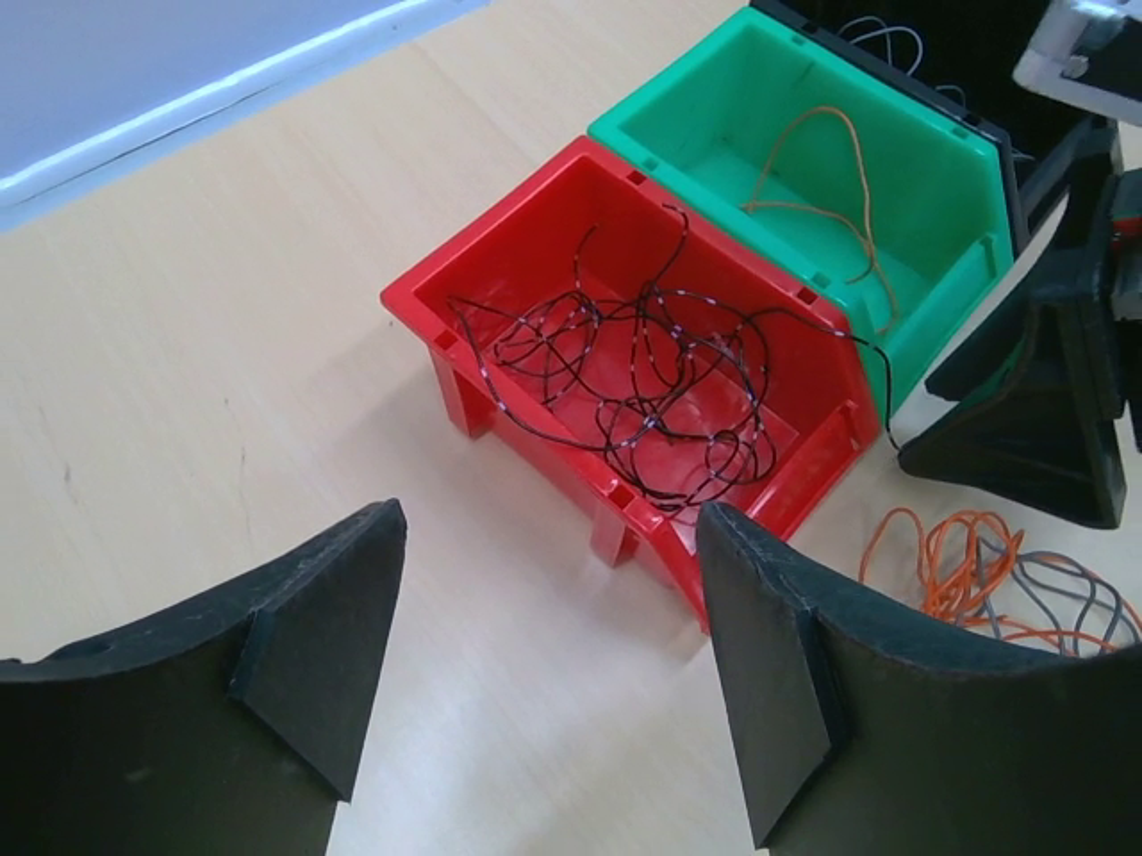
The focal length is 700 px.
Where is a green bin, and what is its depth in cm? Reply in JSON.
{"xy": [703, 125], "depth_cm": 37.0}
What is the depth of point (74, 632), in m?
0.290
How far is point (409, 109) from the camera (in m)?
0.415
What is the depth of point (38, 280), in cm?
36.0
